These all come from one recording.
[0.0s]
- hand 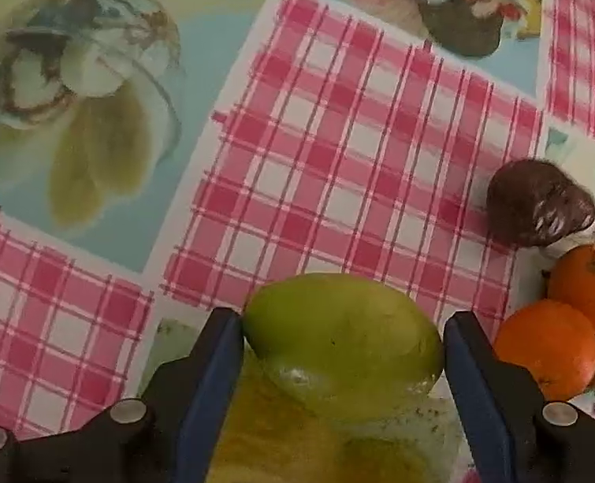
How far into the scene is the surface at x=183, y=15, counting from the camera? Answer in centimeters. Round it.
about 16 centimeters
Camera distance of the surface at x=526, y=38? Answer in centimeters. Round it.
about 20 centimeters
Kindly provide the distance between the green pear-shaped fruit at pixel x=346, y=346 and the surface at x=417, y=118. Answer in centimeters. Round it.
about 11 centimeters
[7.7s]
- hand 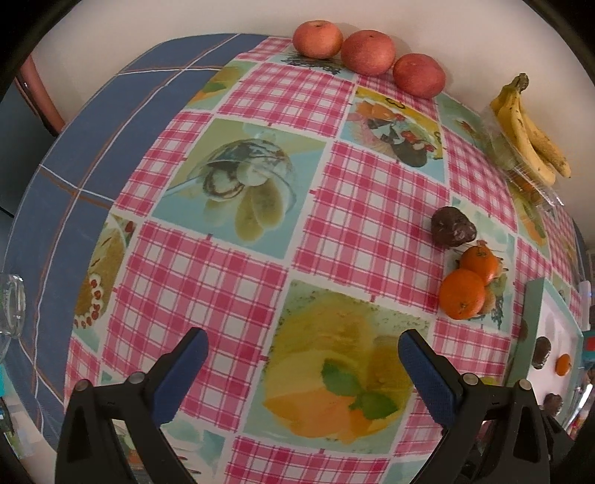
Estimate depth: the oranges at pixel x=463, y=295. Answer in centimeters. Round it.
about 13 centimeters
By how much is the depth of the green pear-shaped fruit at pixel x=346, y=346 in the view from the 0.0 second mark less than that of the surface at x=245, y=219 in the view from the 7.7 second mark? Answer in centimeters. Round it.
5 centimeters
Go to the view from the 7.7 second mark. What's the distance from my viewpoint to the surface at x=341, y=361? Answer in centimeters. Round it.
about 14 centimeters
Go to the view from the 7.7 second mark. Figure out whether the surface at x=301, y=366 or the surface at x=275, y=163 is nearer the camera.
the surface at x=301, y=366
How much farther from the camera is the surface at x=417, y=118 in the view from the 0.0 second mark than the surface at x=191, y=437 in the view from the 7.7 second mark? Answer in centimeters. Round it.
6 centimeters
